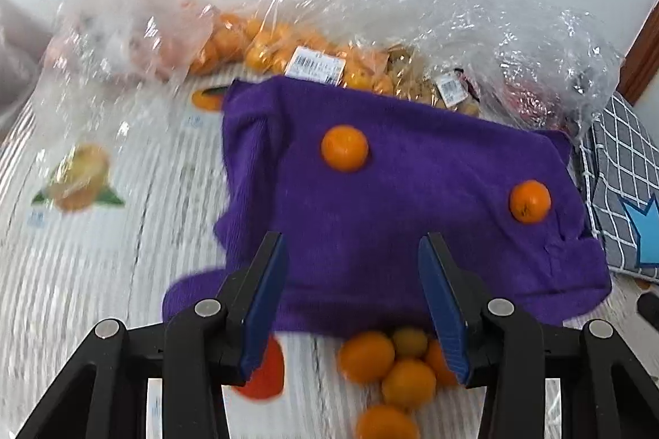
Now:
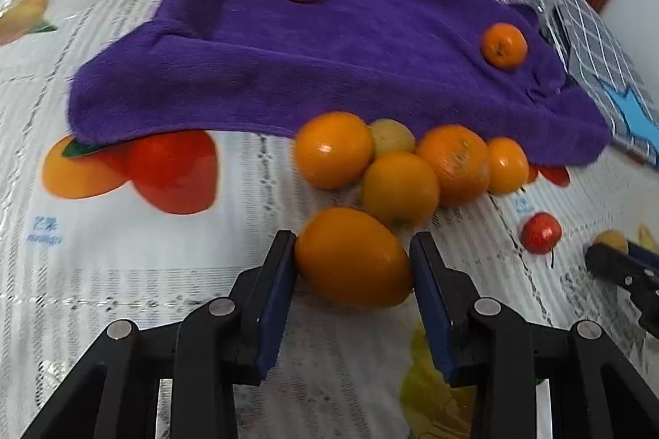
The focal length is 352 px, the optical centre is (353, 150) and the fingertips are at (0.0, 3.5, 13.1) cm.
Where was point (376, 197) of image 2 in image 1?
[393, 395]
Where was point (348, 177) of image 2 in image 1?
[376, 375]
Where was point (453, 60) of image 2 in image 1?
[480, 223]
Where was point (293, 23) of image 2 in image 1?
[340, 205]
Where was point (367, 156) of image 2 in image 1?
[391, 360]
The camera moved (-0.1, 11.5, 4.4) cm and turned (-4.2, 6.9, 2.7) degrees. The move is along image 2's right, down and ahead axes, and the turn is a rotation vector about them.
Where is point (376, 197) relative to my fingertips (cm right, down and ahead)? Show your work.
Same point in image 1: (393, 395)
Lens distortion: too large to triangulate
Estimated depth ≈ 14.0 cm
Right of the camera = (x − centre x) × depth / focal length = (376 − 353) × 14.0 / 352 = 0.9 cm
Down from the camera = (y − centre y) × depth / focal length = (197 − 150) × 14.0 / 352 = 1.9 cm
From the fingertips = (right, down, depth) − fingertips = (0.9, 1.9, 14.0) − (0.0, 3.5, 13.1) = (0.9, -1.6, 0.9) cm
Is that point where the fingertips would close? maybe
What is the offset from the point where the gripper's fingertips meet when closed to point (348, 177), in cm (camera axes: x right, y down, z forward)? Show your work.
Same point in image 1: (376, 375)
Lens distortion: too large to triangulate
Estimated depth ≈ 14.6 cm
Right of the camera = (x − centre x) × depth / focal length = (348 − 353) × 14.6 / 352 = -0.2 cm
Down from the camera = (y − centre y) × depth / focal length = (177 − 150) × 14.6 / 352 = 1.1 cm
From the fingertips = (right, down, depth) − fingertips = (-0.2, 1.1, 14.6) − (0.0, 3.5, 13.1) = (-0.2, -2.4, 1.5) cm
Is that point where the fingertips would close? no
